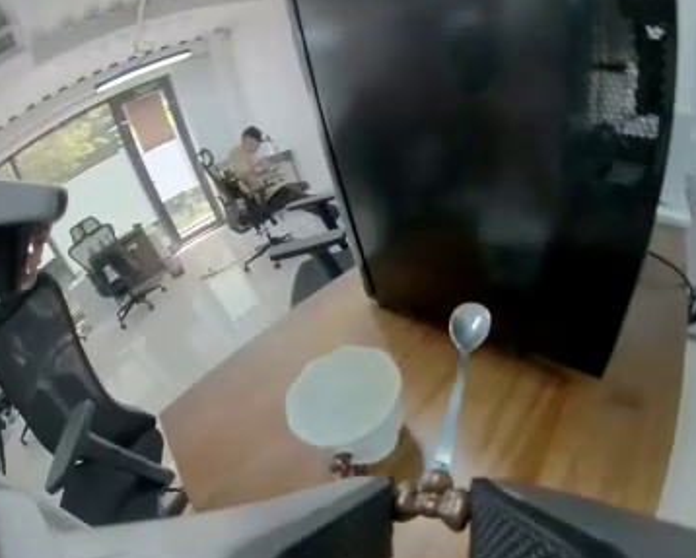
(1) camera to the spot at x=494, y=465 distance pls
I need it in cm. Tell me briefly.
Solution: 20.5 cm, roughly.
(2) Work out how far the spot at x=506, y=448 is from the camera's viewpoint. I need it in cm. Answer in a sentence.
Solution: Its depth is about 21.4 cm.
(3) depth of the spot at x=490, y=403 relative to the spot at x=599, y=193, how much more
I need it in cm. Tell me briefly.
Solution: Looks like 10.5 cm.
